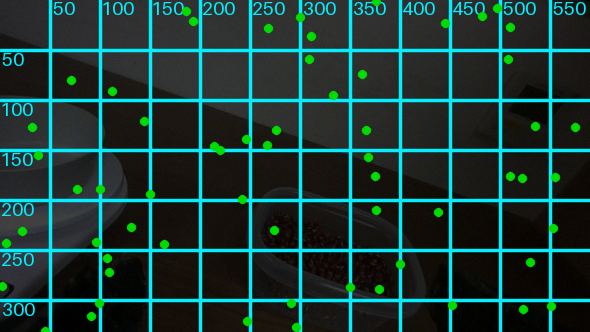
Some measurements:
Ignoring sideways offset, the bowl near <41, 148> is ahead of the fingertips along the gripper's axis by eight inches.
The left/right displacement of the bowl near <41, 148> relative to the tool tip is ten inches left.
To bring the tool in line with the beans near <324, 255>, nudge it right.
